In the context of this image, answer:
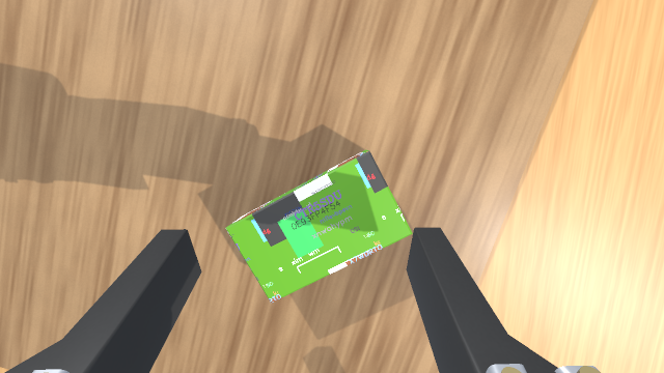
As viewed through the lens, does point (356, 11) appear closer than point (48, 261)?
Yes

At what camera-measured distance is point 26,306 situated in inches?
6.42

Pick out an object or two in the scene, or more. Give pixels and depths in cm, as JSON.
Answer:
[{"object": "box", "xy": [320, 227], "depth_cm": 12.4}]

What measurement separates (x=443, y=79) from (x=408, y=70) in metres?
0.02

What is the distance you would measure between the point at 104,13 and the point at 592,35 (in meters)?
0.24

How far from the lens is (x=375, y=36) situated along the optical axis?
0.13 meters

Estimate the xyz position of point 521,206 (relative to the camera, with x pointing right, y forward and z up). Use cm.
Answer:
(9.9, 14.5, -1.1)

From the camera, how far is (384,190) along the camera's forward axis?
12.1 centimetres

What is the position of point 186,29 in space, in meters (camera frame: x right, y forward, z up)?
(-0.072, 0.136, 0.077)

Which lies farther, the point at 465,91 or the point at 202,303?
the point at 202,303

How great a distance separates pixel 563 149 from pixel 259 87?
0.514 feet

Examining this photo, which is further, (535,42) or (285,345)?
(285,345)

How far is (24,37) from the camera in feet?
0.46

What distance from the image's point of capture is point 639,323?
15.2cm

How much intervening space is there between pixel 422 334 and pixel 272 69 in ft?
0.54

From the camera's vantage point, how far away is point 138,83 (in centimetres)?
14.1

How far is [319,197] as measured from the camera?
122mm

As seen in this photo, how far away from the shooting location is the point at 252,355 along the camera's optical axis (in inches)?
6.37
